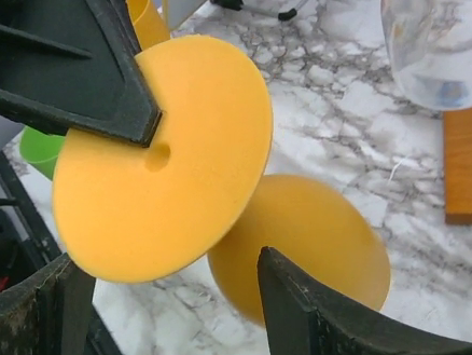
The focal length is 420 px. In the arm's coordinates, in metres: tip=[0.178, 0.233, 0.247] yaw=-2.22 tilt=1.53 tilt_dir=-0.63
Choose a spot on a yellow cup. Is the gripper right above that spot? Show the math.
Yellow cup: at (150, 26)
Spot straight below the gripper: (174, 257)
Offset right in the image ≈ -0.066 m
Offset up in the image ≈ 0.314 m
Image right, in the arm's axes = (cos(yaw), sin(yaw)) = (cos(-2.22), sin(-2.22)) = (-0.605, -0.797)
Image up, in the arm's axes = (-sin(yaw), cos(yaw)) = (0.797, -0.605)
Move = offset right · image right + offset up · image up = -0.066 · (-0.605, -0.797) + 0.314 · (0.797, -0.605) = (0.290, -0.137) m
New position = tip + move = (0.178, 0.233) + (0.290, -0.137) = (0.468, 0.096) m
Length of the move = √(0.290² + (-0.137)²) = 0.321 m
Lined up (within 0.02 m)? 0.321 ≥ 0.02, so no
